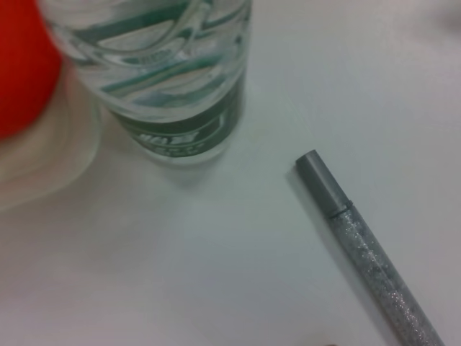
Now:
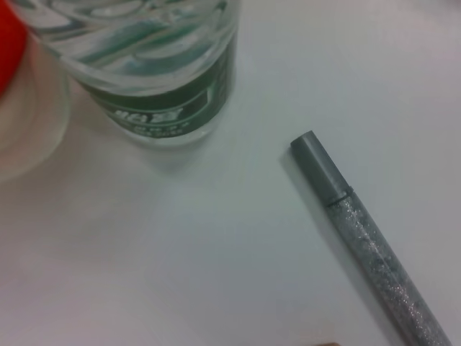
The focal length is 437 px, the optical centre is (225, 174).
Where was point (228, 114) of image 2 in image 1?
[239, 135]
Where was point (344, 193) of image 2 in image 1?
[344, 206]
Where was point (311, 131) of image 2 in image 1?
[314, 150]
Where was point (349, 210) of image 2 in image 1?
[349, 222]
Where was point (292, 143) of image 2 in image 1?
[296, 161]
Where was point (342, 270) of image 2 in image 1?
[343, 278]
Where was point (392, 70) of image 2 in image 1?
[388, 94]
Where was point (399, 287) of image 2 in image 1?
[395, 293]
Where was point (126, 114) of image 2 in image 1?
[149, 137]
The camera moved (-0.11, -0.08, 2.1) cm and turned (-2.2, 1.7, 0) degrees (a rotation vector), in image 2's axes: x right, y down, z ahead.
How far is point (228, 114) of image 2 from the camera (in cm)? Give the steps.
Match in image 1: (239, 135)
Lens distortion: small
Corrected for the turn = (239, 135) rotated by (2.2, -1.7, 0) degrees = (226, 118)
Shift in y = 118 - 114 = 4 px, too small to triangulate
Depth ≈ 20.6 cm
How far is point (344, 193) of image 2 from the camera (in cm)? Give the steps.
Match in image 1: (344, 206)
Lens distortion: small
Corrected for the turn = (344, 206) rotated by (2.2, -1.7, 0) degrees = (330, 189)
Shift in x = 330 - 344 = -14 px
Pixels from centre = 330 - 225 = 105 px
Depth = (focal length * move right - pixels from centre * move ahead) / shift = (437 * (-0.11) - 105 * 2.1) / (-14) = (-48.07 - 220.5) / (-14) = -268.57 / (-14) = 19.2 cm
